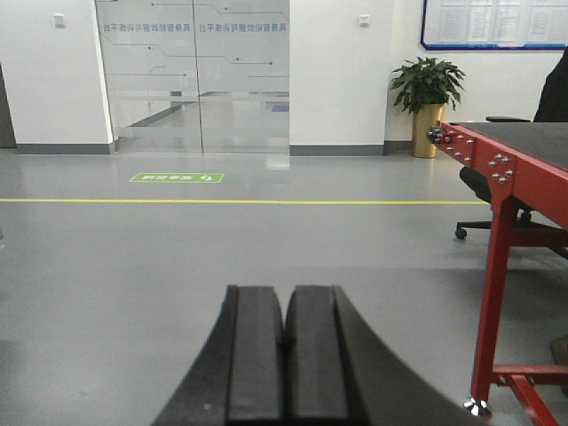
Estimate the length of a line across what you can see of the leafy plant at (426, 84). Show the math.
Actual size ≈ 42.9 cm
Endpoints: (426, 103), (428, 58)
Apparent size = sqrt((428 - 426)^2 + (103 - 58)^2) = 45 px
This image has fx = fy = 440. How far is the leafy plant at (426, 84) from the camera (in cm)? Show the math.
Depth = focal length * actual size / apparent size = 440 * 42.9 / 45 = 419.5 cm
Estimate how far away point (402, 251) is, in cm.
230.3
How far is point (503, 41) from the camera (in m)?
4.259
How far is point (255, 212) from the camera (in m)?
2.866
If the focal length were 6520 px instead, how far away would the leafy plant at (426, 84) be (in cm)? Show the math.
Depth = focal length * actual size / apparent size = 6520 * 42.9 / 45 = 6215.7 cm
